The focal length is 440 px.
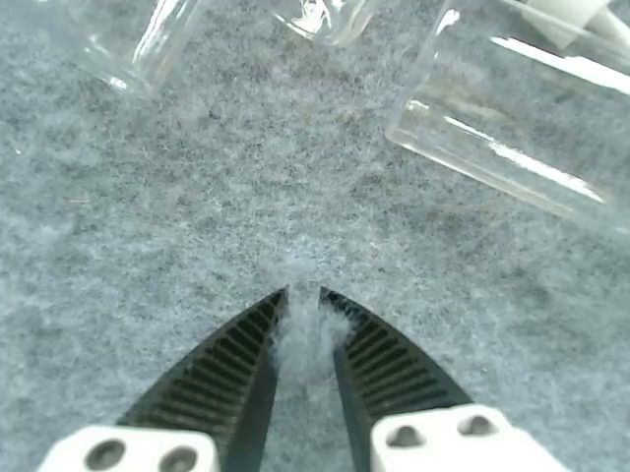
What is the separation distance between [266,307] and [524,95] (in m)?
0.10

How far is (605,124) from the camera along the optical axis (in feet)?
0.44

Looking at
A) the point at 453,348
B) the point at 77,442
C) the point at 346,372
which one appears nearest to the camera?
the point at 77,442

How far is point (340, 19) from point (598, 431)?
0.478 ft

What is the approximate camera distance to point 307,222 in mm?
136

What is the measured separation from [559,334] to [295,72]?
0.368 feet

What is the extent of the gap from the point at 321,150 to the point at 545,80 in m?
0.07

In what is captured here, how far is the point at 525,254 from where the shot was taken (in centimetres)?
13.2

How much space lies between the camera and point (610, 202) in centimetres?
13.3

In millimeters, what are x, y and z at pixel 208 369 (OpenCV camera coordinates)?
(-24, 30, 100)

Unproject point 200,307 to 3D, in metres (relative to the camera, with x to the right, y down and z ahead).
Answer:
(-0.035, 0.022, 0.136)

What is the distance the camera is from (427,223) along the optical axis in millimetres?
134

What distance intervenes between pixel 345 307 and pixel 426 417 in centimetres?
5.0

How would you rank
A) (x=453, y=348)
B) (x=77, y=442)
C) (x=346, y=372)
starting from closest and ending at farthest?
(x=77, y=442) → (x=346, y=372) → (x=453, y=348)

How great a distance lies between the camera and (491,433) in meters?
0.07

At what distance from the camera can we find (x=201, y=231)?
13.7cm

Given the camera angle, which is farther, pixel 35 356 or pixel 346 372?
pixel 35 356

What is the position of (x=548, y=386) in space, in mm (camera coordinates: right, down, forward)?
(68, 44, 129)

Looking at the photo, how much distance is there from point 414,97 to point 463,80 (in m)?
0.02

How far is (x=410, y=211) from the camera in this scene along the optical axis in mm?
135

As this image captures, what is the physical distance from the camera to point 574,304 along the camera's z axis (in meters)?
0.13

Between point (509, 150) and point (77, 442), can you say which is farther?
point (509, 150)

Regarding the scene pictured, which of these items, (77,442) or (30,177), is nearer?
(77,442)
